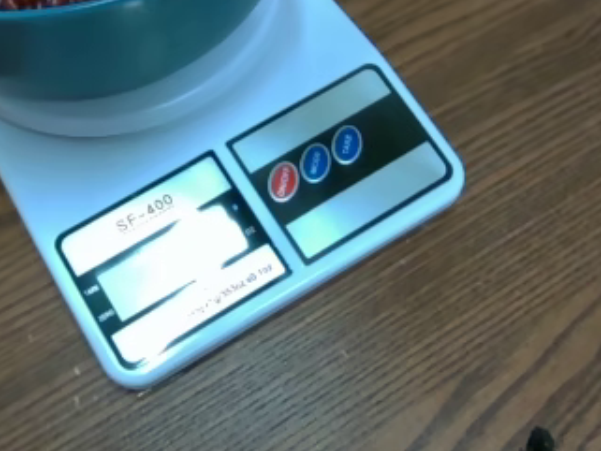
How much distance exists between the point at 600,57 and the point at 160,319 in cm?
21.7

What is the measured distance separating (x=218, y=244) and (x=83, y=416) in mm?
79

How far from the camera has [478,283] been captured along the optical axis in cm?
23.6

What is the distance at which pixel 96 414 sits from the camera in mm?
208

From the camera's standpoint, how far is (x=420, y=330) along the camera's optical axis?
0.744 feet

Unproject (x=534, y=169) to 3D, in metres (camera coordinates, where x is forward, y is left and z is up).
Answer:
(0.257, -0.092, 0.022)

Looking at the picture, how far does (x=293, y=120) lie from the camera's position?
23.7cm

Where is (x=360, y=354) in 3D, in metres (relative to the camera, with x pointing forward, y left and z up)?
(0.222, -0.021, -0.047)

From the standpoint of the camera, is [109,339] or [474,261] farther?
[474,261]

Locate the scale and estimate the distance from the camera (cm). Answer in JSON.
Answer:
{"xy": [188, 261], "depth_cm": 21.5}

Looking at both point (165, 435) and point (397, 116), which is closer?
point (165, 435)

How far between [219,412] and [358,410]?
4.9 centimetres

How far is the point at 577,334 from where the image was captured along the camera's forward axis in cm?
23.0

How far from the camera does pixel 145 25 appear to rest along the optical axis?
16.9 cm

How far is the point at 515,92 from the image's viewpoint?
0.271 meters

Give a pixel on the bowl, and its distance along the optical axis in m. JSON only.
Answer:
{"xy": [113, 36], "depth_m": 0.167}

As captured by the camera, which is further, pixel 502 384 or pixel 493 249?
pixel 493 249

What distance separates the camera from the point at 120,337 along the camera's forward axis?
0.667 feet

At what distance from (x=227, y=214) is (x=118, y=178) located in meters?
0.043
